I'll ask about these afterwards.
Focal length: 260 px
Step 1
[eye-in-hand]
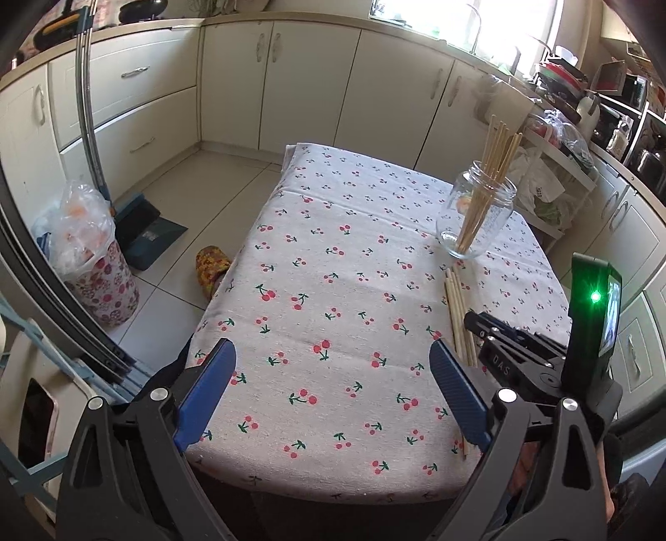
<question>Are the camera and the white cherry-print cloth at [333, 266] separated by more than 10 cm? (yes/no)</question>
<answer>yes</answer>
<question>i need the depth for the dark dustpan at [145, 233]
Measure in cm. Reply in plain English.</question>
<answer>The depth is 69.1 cm.</answer>
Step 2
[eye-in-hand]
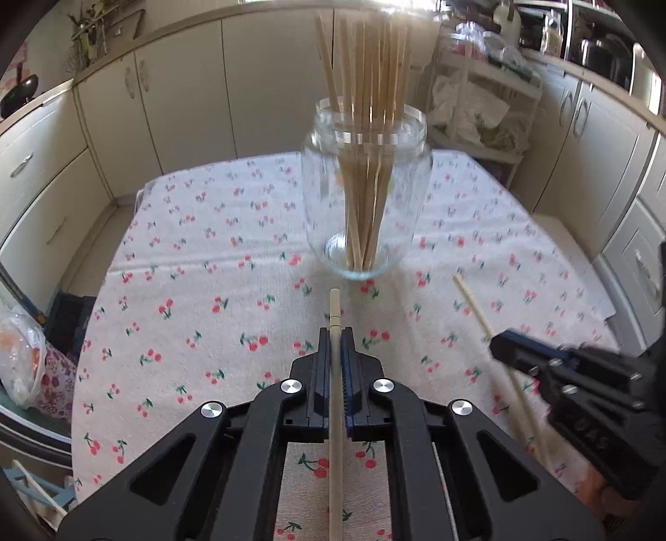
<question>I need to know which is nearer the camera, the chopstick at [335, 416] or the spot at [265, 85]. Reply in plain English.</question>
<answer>Going with the chopstick at [335, 416].</answer>
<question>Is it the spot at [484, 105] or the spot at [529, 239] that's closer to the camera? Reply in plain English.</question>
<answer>I'd say the spot at [529, 239].</answer>
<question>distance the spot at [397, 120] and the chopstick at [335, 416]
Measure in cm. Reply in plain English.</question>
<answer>That's roughly 16.4 cm.</answer>
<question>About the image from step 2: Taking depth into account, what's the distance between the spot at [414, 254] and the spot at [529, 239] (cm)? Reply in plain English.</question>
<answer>They're about 16.4 cm apart.</answer>
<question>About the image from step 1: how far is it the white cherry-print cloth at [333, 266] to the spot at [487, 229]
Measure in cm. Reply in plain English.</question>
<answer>Around 20.2 cm.</answer>
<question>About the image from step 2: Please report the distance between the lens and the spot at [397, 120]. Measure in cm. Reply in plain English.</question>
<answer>I'd estimate 13.0 cm.</answer>
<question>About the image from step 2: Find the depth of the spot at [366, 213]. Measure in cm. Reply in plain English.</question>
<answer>Close to 16.1 cm.</answer>
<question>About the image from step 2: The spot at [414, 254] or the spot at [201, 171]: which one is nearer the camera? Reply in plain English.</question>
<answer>Should be the spot at [414, 254].</answer>
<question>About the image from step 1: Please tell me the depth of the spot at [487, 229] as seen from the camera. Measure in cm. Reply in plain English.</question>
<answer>It's about 27.8 cm away.</answer>
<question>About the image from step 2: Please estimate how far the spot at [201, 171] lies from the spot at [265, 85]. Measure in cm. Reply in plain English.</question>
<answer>The distance is about 64.5 cm.</answer>
